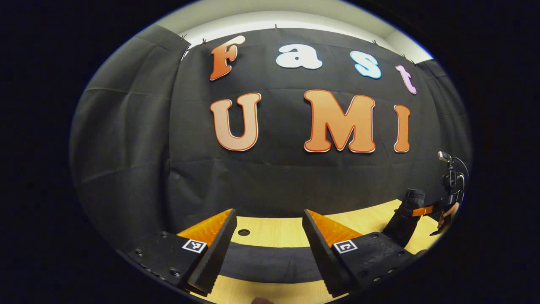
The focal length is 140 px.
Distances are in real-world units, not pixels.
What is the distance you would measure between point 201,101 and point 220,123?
186 millimetres

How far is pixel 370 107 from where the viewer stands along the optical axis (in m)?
0.453

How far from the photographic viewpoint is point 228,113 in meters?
0.605

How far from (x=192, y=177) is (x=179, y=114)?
1.306 feet

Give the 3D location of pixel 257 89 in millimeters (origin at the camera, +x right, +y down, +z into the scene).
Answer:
(-60, -347, 561)

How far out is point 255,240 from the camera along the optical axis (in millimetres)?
465

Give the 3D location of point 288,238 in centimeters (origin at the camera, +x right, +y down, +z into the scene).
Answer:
(8.1, 40.6, 47.7)

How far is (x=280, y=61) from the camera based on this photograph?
50.9 cm

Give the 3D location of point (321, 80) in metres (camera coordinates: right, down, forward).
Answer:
(0.235, -0.387, 0.494)

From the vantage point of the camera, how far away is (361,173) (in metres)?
0.527

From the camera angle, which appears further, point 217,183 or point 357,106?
point 217,183

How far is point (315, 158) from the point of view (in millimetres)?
567

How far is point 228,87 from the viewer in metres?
0.584

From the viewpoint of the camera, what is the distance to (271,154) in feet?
1.961

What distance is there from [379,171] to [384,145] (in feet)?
0.483

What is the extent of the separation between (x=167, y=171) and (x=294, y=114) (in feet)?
2.449

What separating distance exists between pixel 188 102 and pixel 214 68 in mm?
273

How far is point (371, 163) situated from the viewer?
0.500 meters

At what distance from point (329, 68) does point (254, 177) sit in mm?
704
